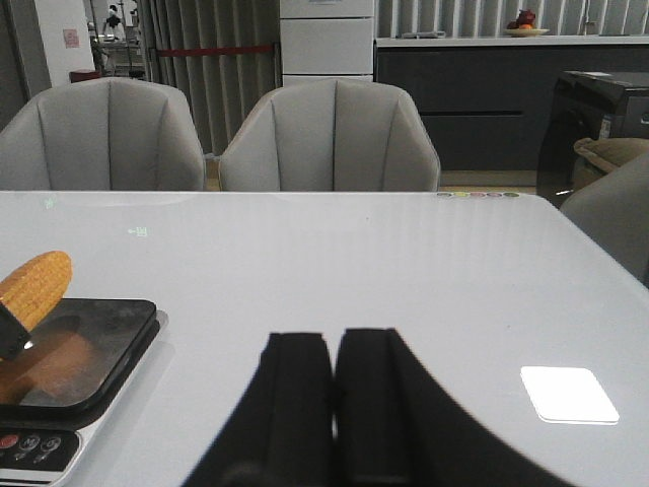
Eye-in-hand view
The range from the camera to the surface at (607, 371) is 42.2 centimeters.
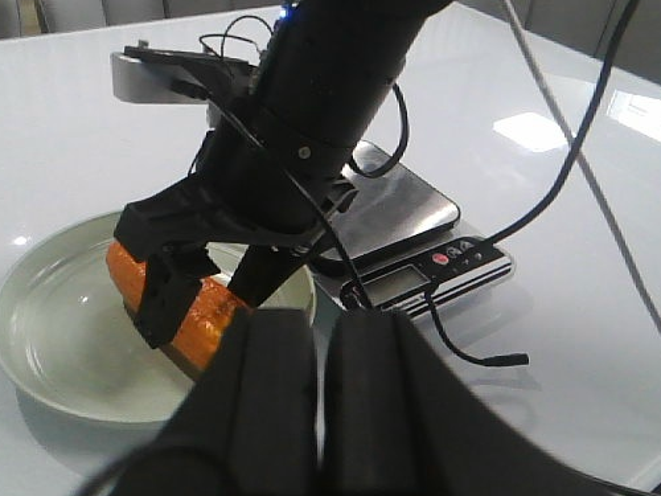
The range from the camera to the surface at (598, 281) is 52.0 centimeters.
